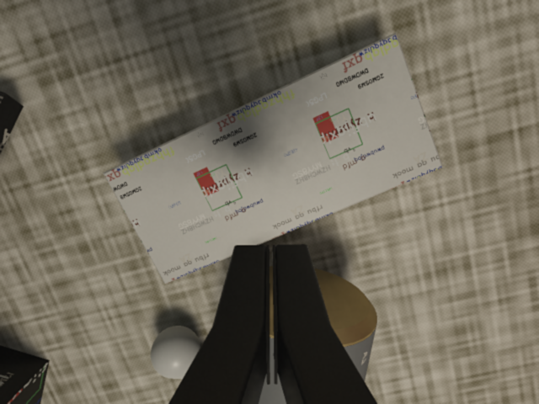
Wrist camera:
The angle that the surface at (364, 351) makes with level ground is 48 deg.
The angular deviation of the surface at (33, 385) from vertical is 0 deg.
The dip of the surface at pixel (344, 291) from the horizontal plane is 90 deg.
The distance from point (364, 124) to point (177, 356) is 146 millimeters.
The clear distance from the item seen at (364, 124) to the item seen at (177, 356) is 32 millimeters.
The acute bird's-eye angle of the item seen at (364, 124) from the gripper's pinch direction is 24 deg.
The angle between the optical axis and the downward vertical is 13 deg.
